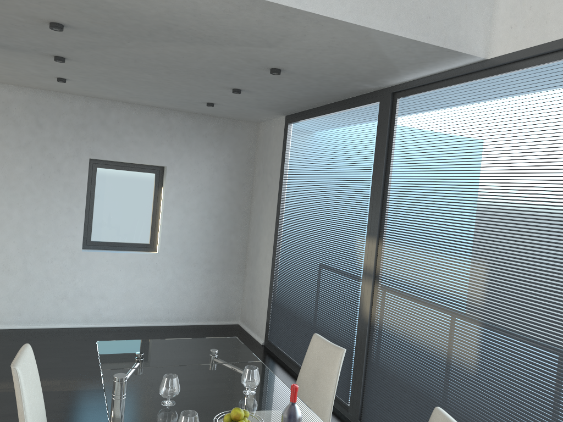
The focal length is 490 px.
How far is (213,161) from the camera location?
247 inches

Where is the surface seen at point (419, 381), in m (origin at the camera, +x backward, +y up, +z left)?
(-3.27, -1.15, -0.92)

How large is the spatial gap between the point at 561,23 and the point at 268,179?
3.90 meters

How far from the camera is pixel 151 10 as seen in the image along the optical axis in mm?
2631

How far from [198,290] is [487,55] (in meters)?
4.56

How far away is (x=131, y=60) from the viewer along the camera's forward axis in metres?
3.76

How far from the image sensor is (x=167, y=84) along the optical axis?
14.9ft

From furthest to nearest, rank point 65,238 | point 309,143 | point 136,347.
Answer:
1. point 65,238
2. point 309,143
3. point 136,347

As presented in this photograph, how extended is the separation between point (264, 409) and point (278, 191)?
3.55 meters

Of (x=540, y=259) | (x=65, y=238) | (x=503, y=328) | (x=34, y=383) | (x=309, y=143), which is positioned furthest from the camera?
(x=65, y=238)

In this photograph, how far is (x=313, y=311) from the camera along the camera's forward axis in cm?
471

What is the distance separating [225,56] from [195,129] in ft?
9.39

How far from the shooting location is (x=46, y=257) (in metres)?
5.58

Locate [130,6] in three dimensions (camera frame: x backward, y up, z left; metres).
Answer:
(-2.59, 1.09, 0.80)

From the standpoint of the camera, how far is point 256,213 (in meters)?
6.30

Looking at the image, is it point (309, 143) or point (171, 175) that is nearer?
point (309, 143)

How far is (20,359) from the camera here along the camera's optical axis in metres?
2.13

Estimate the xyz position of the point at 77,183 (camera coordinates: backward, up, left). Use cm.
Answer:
(-566, 32, 237)

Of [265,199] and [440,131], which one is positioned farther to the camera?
[265,199]

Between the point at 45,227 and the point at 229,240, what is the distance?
7.20ft

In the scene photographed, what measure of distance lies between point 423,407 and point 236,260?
3.68 meters

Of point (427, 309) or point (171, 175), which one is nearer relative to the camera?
point (427, 309)

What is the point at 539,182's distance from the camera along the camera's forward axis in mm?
2568
